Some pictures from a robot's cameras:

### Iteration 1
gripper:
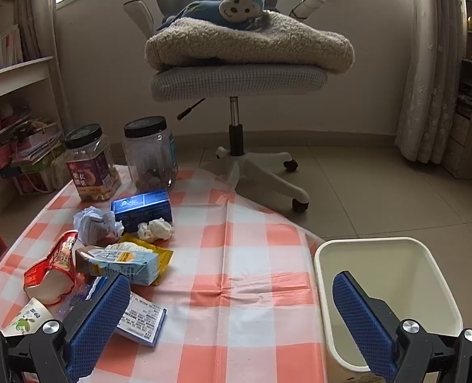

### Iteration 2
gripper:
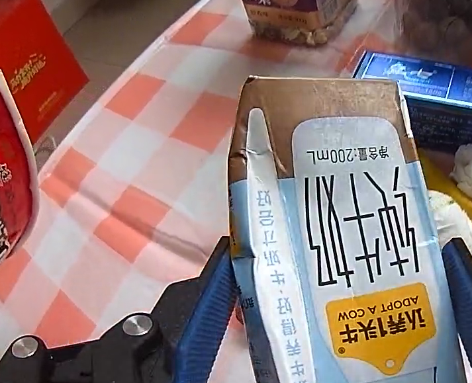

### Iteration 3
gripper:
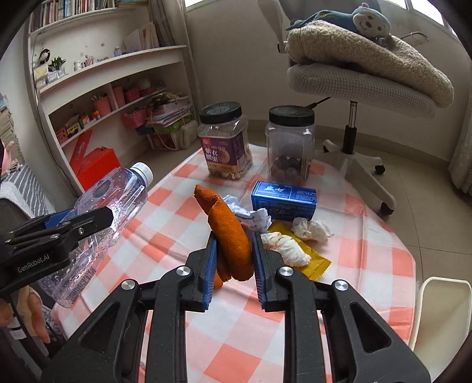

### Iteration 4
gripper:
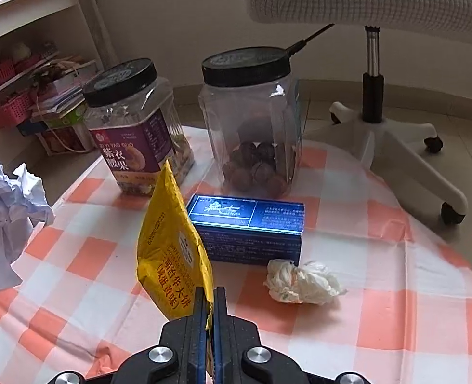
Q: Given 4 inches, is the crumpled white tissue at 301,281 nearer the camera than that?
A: no
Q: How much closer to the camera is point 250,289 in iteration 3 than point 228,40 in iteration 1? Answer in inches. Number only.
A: 10.6
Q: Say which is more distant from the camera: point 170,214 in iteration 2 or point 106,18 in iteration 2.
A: point 106,18 in iteration 2
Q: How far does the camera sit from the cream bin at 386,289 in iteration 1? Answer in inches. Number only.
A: 15.8
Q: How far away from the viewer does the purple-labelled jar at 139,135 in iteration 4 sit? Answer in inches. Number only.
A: 12.6
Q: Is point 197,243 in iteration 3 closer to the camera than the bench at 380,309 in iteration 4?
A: no
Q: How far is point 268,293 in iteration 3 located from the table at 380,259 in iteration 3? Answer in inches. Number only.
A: 10.9
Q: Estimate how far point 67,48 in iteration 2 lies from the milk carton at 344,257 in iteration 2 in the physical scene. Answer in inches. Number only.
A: 39.3
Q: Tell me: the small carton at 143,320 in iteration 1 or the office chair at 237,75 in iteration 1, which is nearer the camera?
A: small carton
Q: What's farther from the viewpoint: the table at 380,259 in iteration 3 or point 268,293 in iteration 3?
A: table at 380,259 in iteration 3
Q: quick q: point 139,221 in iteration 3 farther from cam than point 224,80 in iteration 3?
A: no
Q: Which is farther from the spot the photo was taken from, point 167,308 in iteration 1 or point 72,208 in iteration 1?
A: point 72,208 in iteration 1
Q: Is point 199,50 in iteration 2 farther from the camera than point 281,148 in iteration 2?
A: yes
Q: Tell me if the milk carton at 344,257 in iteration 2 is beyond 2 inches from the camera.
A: yes
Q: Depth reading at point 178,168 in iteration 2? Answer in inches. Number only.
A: 13.4
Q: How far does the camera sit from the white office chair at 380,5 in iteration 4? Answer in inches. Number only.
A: 10.5
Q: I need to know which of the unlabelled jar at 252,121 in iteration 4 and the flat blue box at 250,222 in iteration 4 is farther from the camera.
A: unlabelled jar
